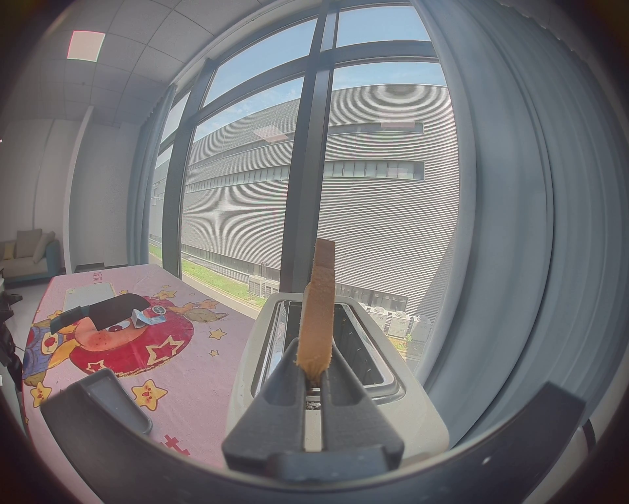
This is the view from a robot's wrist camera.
(1) Find the distance between pixel (400, 226) and the camera. (in cm)
Solution: 55.5 centimetres.
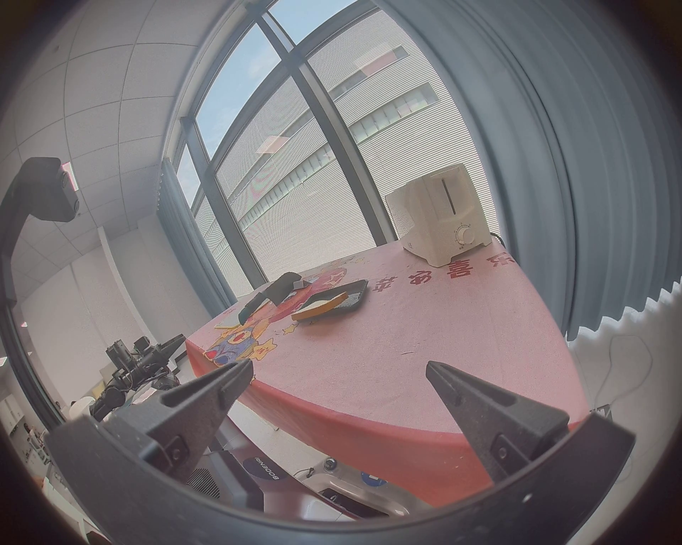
(2) Find the distance between pixel (212, 307) and the camera. (in cm)
Solution: 274.5 centimetres.
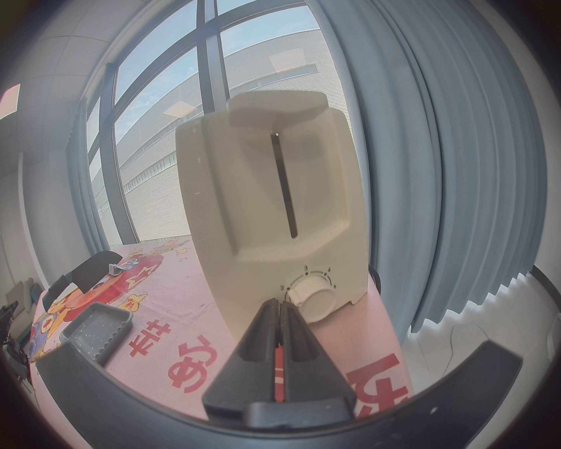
(3) Find the distance between pixel (324, 175) and the camera. (in cm)
Solution: 9.2 centimetres.
